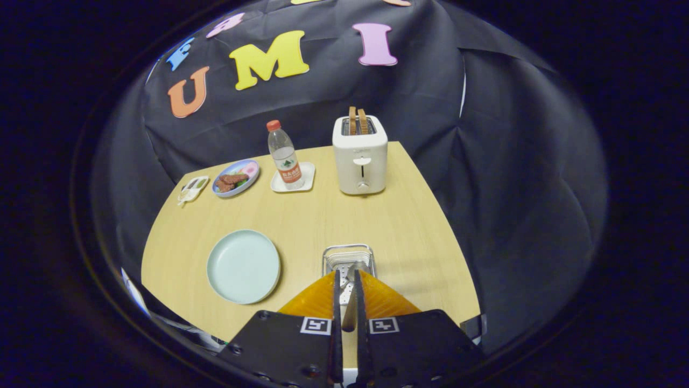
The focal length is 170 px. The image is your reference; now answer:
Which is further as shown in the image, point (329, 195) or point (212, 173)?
point (212, 173)

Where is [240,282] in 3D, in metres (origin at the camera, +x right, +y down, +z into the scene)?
(-0.240, 0.212, 0.281)

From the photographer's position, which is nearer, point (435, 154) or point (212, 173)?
point (212, 173)

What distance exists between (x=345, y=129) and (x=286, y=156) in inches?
7.03

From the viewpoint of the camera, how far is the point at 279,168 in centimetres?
43.7

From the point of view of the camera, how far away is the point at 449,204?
873 millimetres

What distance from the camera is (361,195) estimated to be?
465 mm

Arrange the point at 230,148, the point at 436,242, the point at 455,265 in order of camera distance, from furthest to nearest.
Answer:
the point at 230,148
the point at 436,242
the point at 455,265

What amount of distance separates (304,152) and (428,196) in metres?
0.512

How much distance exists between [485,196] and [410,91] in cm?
62.2

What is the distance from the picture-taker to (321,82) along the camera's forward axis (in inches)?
22.08

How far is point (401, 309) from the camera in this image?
79 mm

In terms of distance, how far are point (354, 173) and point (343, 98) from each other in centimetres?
48.9

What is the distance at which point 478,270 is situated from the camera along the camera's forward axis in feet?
2.000

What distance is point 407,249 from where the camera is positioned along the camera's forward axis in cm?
33.6

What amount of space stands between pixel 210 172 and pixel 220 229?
485 millimetres

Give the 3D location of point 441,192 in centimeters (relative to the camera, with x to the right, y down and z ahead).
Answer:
(54.7, -4.2, 93.0)

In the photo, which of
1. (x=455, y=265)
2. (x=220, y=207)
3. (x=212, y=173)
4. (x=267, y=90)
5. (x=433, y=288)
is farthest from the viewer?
(x=212, y=173)

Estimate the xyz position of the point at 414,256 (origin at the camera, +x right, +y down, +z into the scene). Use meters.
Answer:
(0.132, 0.138, 0.320)

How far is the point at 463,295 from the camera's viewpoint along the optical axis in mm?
232

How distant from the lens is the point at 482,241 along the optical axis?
0.610 metres

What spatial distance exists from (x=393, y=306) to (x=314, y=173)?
0.512 metres
